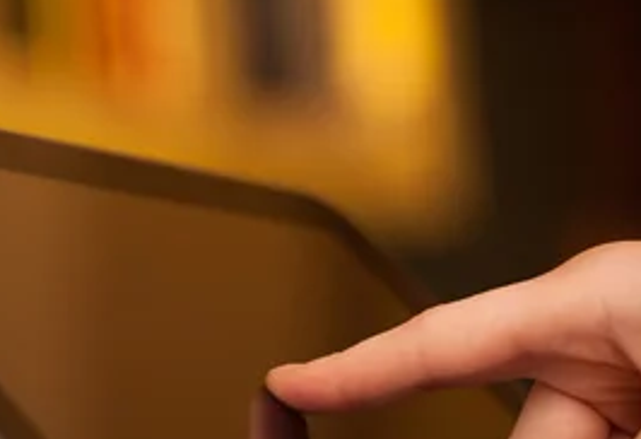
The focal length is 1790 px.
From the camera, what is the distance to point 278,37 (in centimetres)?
212

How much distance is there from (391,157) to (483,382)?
1.68 meters

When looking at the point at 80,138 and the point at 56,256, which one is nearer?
the point at 56,256

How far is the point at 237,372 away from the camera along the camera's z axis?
510mm

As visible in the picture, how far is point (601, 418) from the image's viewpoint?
58cm

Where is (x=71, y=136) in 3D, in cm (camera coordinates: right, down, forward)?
(-26, -9, 187)

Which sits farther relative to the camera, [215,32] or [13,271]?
[215,32]

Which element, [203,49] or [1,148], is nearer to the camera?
[1,148]

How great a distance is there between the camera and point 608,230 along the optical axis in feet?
7.75

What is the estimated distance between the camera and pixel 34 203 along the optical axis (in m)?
0.51

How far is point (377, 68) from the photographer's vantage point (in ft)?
7.37

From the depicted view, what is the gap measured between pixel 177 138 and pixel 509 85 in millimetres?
601

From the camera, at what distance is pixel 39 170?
52 centimetres

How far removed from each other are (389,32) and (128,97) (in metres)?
0.45

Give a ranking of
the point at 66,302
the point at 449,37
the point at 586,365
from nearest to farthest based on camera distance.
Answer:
the point at 66,302 → the point at 586,365 → the point at 449,37

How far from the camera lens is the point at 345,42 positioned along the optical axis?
2210 millimetres

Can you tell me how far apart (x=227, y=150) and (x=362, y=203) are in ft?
0.81

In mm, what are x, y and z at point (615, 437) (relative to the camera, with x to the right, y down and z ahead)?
(96, 71, 583)

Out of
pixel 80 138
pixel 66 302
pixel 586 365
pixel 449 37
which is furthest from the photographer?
pixel 449 37

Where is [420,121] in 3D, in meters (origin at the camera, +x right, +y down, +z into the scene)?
(0.13, -0.12, 2.27)

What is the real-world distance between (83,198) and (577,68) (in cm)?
199

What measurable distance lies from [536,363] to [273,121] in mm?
1543

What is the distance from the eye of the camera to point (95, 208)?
0.55m
